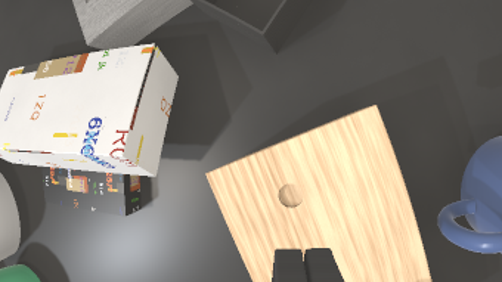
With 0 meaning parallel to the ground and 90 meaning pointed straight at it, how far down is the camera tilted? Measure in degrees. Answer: 76
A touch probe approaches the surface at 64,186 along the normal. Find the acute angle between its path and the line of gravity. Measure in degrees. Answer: 0
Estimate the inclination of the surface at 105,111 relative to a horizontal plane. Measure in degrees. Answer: 25
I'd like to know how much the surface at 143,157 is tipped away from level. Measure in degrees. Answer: 90
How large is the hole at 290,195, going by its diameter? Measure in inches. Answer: 0.5
